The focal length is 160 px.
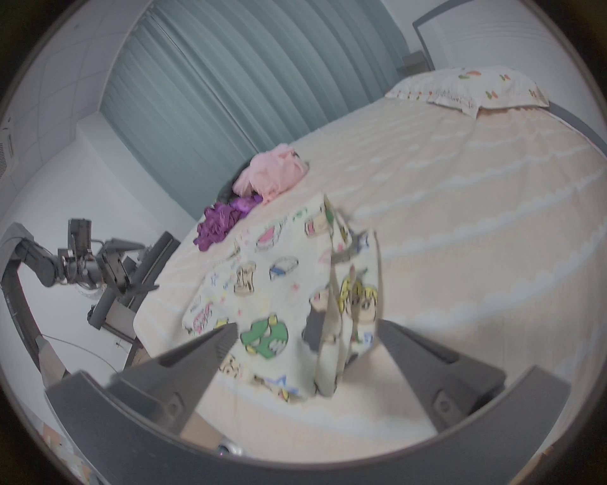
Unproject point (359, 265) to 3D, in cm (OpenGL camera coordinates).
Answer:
(5.7, -2.3, -16.1)

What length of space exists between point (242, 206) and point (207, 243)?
17.8cm

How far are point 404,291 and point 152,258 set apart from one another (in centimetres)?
265.6

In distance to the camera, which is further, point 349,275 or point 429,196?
point 429,196

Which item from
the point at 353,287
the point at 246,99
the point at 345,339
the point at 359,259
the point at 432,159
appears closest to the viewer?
the point at 345,339

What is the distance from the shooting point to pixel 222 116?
48.47 inches

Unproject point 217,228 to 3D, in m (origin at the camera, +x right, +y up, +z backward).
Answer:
(-0.279, 0.048, -0.492)

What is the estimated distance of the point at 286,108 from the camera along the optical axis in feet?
3.833

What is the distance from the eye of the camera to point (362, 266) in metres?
0.158

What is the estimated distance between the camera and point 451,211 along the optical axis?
0.140 m

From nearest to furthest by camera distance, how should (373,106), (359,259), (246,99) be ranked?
(359,259) < (373,106) < (246,99)

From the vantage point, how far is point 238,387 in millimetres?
137

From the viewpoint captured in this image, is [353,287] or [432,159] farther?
[432,159]

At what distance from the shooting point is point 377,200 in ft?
0.717

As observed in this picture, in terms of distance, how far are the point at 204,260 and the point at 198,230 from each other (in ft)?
0.822

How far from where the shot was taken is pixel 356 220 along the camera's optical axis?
21.6 cm

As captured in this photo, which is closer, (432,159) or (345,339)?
(345,339)

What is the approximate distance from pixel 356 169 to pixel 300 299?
11.32 inches

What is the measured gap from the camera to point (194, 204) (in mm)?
2110

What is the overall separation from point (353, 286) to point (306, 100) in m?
1.561

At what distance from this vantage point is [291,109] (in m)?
1.171

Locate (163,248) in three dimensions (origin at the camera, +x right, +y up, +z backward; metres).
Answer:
(-1.978, -0.081, -1.880)

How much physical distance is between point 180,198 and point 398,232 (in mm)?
2787
